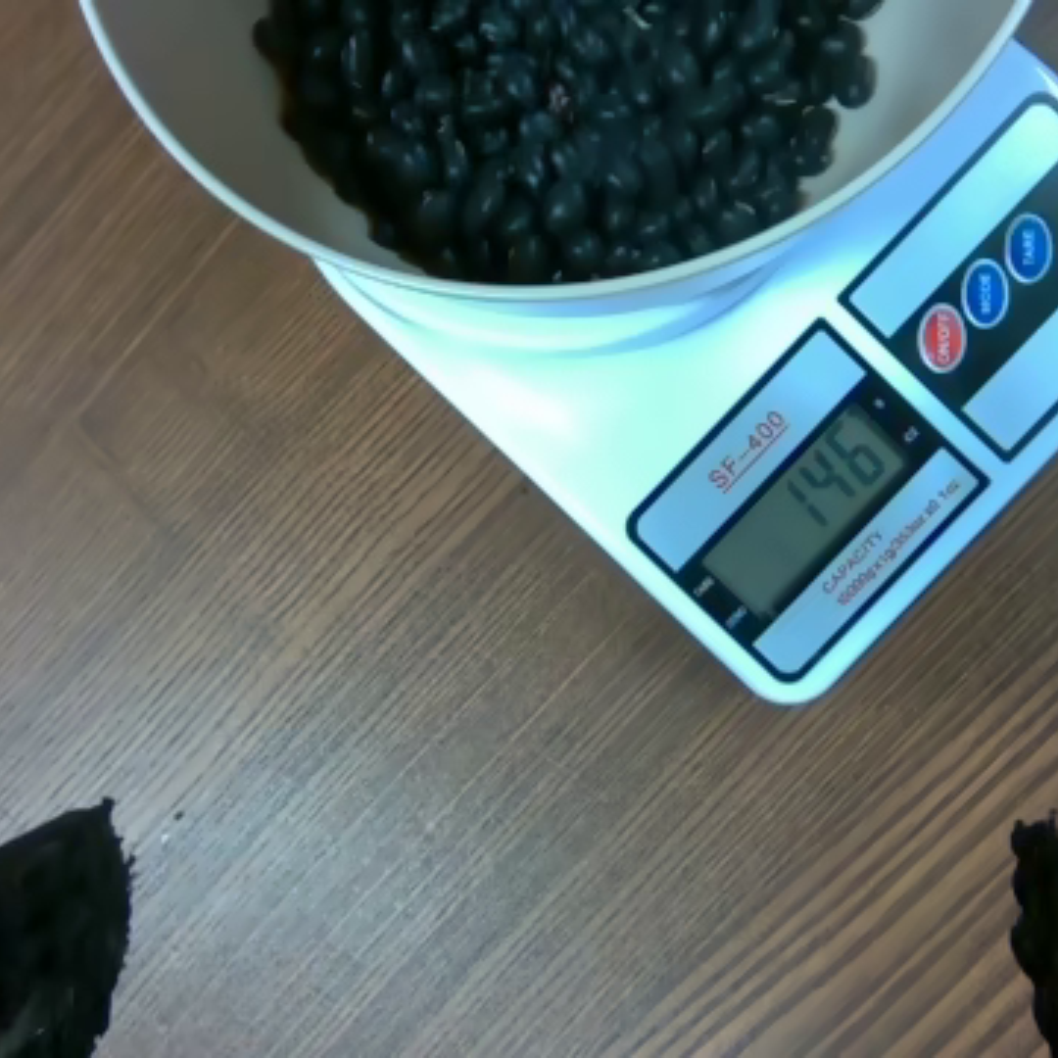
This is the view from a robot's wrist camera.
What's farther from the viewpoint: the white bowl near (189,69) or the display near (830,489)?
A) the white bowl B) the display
B) the display
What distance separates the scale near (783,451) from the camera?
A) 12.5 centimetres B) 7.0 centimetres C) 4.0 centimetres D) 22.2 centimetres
D) 22.2 centimetres
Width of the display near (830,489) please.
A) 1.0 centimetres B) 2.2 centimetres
B) 2.2 centimetres
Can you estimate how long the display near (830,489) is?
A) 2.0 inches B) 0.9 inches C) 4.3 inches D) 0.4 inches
A) 2.0 inches
